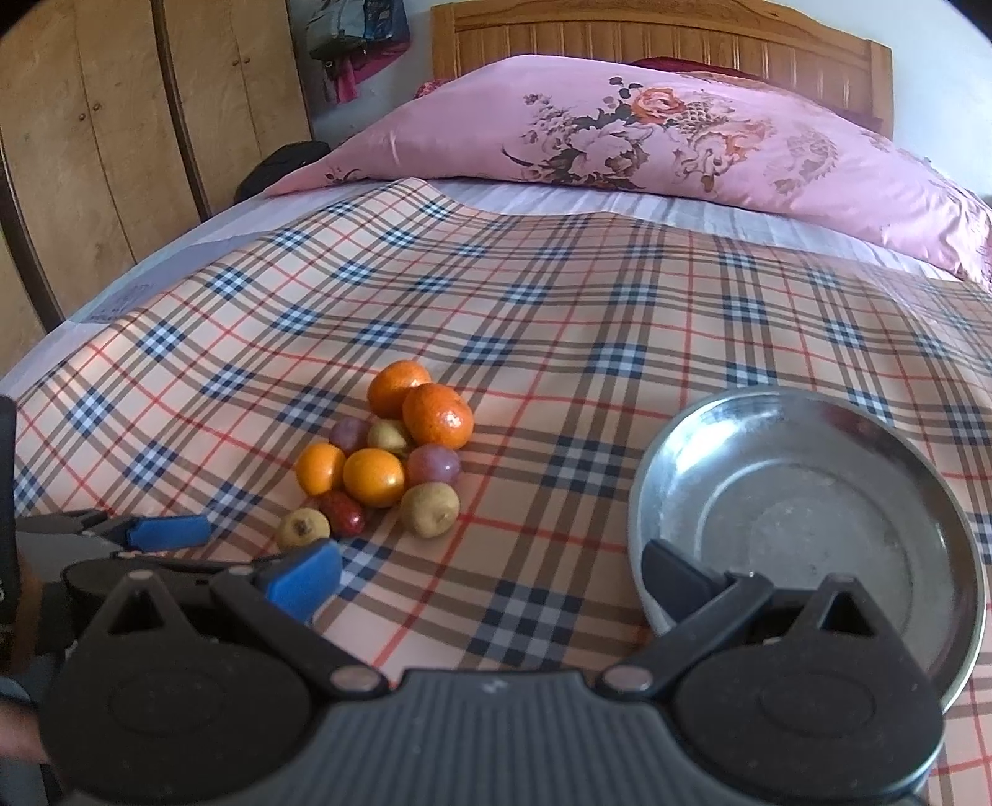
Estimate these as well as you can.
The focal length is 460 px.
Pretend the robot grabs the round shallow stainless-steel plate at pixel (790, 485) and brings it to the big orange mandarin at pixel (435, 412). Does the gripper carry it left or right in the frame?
left
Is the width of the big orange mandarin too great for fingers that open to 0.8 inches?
yes
